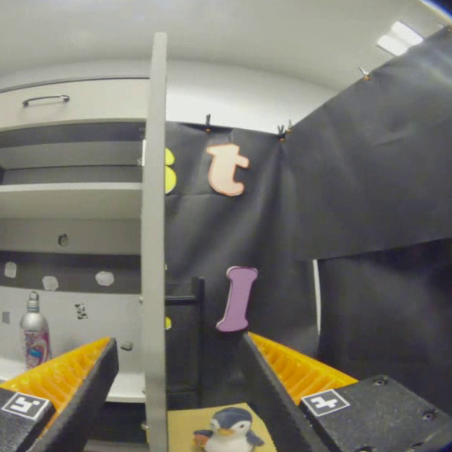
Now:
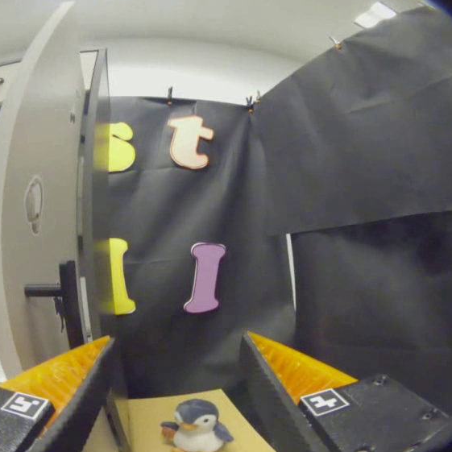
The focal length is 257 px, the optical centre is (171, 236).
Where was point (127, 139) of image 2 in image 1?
[169, 164]
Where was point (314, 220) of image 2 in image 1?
[340, 246]
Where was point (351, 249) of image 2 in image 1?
[374, 273]
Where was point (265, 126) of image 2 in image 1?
[296, 155]
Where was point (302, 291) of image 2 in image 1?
[327, 313]
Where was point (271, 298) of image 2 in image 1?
[297, 319]
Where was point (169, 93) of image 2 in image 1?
[207, 119]
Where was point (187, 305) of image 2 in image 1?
[219, 324]
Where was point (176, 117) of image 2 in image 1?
[214, 144]
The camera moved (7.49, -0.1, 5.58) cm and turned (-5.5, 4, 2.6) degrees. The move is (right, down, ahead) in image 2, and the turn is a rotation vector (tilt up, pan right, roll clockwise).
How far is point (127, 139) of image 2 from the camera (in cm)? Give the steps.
In image 1: (169, 164)
Lens distortion: too large to triangulate
Estimated depth ~ 95.5 cm
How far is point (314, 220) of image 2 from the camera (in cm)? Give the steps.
In image 1: (340, 246)
Lens distortion: too large to triangulate
Estimated depth ~ 71.6 cm
